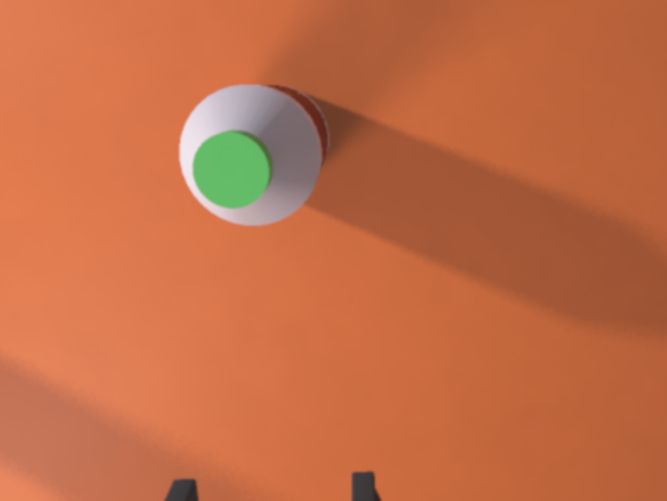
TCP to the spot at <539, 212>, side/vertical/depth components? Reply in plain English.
14.4 cm to the right, 1.1 cm up and 25.5 cm forward in the hand's frame.

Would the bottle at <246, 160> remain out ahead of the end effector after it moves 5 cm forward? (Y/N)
Y

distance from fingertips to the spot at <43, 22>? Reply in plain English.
I'd put it at 33.2 cm.

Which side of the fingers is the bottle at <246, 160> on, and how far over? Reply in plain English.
My estimate is 2.2 cm to the left.

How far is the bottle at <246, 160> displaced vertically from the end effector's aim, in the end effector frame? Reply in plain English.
Estimate: 6.5 cm up.

